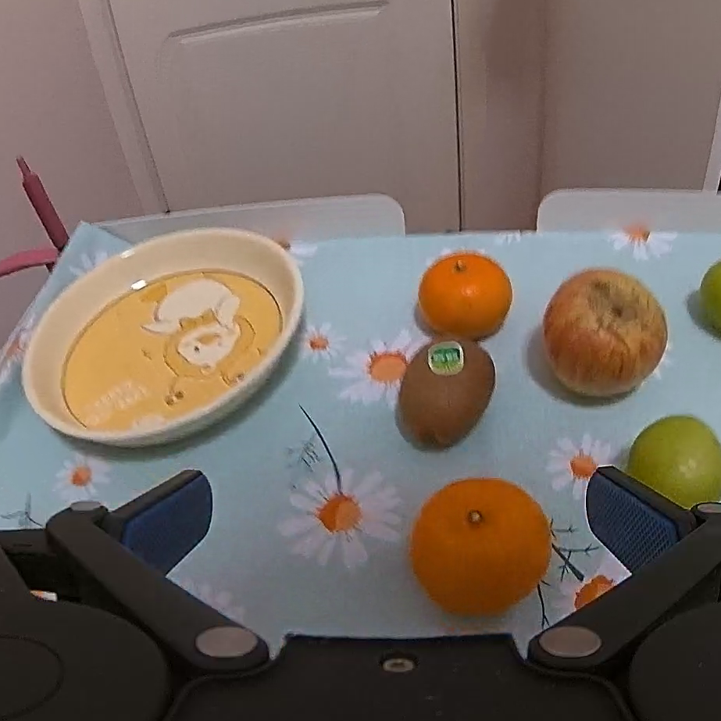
Q1. Is the kiwi narrow enough to fit between gripper fingers that open to 6 centimetres?
A: No
B: Yes
A1. B

Q2. In image coordinates, must the large round orange at pixel column 481, row 540 move up or down to reach the cream plate at pixel column 155, row 342?
A: up
B: down
A2. A

Q3. In the frame, is the cream plate at pixel column 155, row 342 to the right or to the left of the large round orange at pixel column 481, row 540?
A: right
B: left
A3. B

